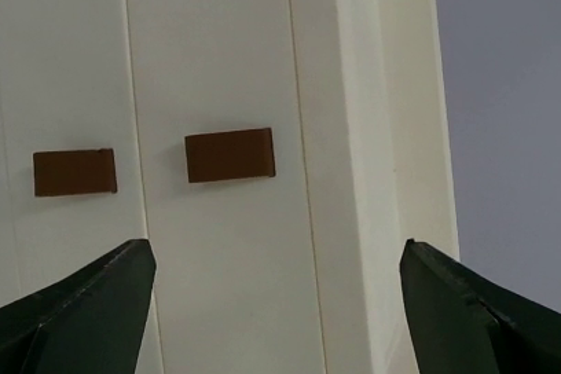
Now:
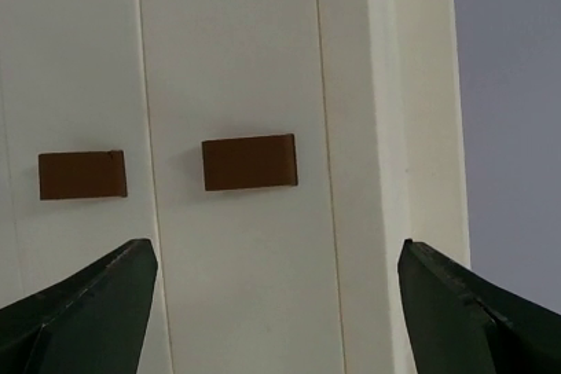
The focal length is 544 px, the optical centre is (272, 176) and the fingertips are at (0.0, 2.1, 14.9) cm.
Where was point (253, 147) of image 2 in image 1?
[233, 141]
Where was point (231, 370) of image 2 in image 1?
[218, 357]
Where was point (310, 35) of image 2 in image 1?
[284, 34]
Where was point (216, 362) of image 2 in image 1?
[204, 349]
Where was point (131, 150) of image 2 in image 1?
[120, 148]
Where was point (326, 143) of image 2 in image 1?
[301, 136]
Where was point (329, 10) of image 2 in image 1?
[301, 11]
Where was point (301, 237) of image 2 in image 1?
[280, 225]
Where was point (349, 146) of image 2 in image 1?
[323, 138]
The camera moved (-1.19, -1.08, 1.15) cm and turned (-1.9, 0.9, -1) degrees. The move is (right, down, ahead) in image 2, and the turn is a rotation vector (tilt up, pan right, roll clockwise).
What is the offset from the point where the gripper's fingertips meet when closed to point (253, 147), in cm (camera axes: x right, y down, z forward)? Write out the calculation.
Same point in image 1: (233, 141)
Lens distortion: small
Without the rotation = (233, 141) rotated by (1.9, -0.9, 1) degrees = (225, 122)
Parallax in x = 225 − 253 = -28 px
Pixels from centre = 225 − 272 = -47 px
Depth = (focal length × move right − pixels from centre × move ahead) ÷ parallax = (544 × (-1.19) − (-47) × 1.15) ÷ (-28) = (-647.36 − (-54.05)) ÷ (-28) = -593.31 ÷ (-28) = 21.2 cm
Right of the camera = (x − centre x) × depth ÷ focal length = (253 − 272) × 21.2 ÷ 544 = -0.7 cm
Down from the camera = (y − centre y) × depth ÷ focal length = (147 − 176) × 21.2 ÷ 544 = -1.1 cm
From the fingertips = (right, down, depth) − fingertips = (-0.7, -1.1, 21.2) − (0.0, 2.1, 14.9) = (-0.7, -3.2, 6.3) cm
Would closing now pinch that exact spot? no
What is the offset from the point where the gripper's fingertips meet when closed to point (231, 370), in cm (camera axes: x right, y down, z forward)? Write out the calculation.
Same point in image 1: (218, 357)
Lens distortion: small
Without the rotation = (218, 357) rotated by (1.9, -0.9, 1) degrees = (207, 336)
Parallax in y = 336 − 370 = -34 px
Pixels from centre = 336 − 176 = 160 px
Depth = (focal length × move down − pixels from centre × move ahead) ÷ parallax = (544 × (-1.08) − 160 × 1.15) ÷ (-34) = (-587.52 − 184) ÷ (-34) = -771.52 ÷ (-34) = 22.7 cm
Right of the camera = (x − centre x) × depth ÷ focal length = (231 − 272) × 22.7 ÷ 544 = -1.7 cm
Down from the camera = (y − centre y) × depth ÷ focal length = (370 − 176) × 22.7 ÷ 544 = 8.1 cm
From the fingertips = (right, down, depth) − fingertips = (-1.7, 8.1, 22.7) − (0.0, 2.1, 14.9) = (-1.7, 6.0, 7.8) cm
Would closing now pinch that exact spot? no
